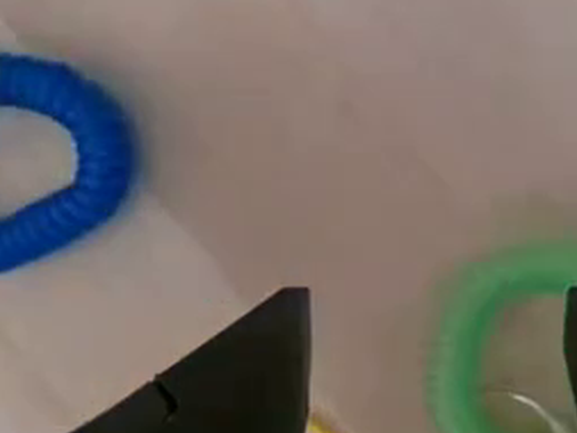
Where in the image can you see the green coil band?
[500,374]

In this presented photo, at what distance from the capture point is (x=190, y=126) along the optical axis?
15.1cm

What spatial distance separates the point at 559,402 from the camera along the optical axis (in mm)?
146

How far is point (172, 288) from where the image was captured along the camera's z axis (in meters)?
0.159

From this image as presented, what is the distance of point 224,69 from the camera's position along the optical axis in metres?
0.147

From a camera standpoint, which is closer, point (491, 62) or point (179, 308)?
point (491, 62)

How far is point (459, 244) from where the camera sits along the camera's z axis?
145mm

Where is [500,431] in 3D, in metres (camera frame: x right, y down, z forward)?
(0.043, 0.044, 0.147)

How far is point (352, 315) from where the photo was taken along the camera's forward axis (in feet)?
0.499

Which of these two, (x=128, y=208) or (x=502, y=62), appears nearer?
(x=502, y=62)

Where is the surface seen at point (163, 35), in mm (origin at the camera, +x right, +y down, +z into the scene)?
(-24, -36, 148)

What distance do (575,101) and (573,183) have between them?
1.6 centimetres

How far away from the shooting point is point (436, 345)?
15.0 cm

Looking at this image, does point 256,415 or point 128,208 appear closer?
point 256,415

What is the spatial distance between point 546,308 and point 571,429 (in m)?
0.026

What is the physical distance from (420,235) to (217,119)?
0.046 metres

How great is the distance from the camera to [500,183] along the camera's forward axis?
0.461ft

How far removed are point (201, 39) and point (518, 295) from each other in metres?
0.080
